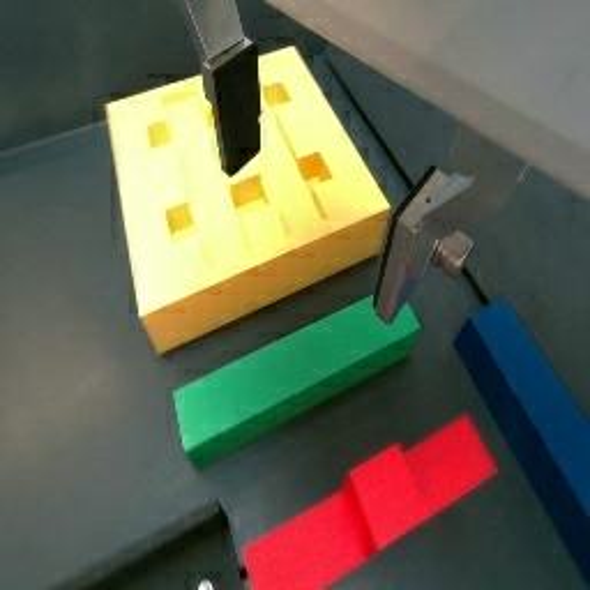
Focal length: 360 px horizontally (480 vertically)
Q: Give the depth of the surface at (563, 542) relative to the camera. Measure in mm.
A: 262 millimeters
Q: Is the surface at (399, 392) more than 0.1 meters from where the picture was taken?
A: yes
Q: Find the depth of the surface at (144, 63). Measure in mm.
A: 461 millimeters
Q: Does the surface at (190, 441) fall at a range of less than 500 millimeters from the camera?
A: yes
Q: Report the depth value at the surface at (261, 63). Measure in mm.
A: 434 millimeters
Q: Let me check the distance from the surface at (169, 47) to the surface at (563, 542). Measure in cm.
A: 55.6 centimeters
